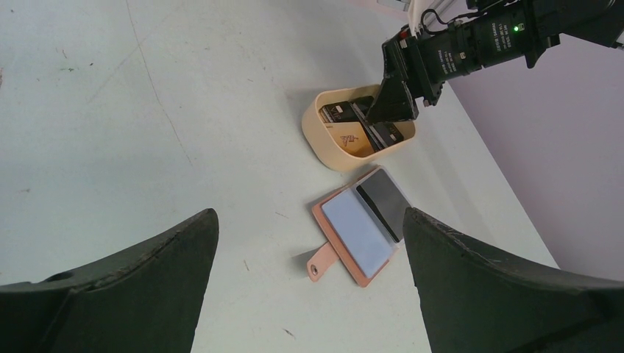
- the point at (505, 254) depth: 9.1 cm
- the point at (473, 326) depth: 8.5 cm
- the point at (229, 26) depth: 42.8 cm
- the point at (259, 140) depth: 36.5 cm
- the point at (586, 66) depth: 60.7 cm
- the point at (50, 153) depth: 24.6 cm
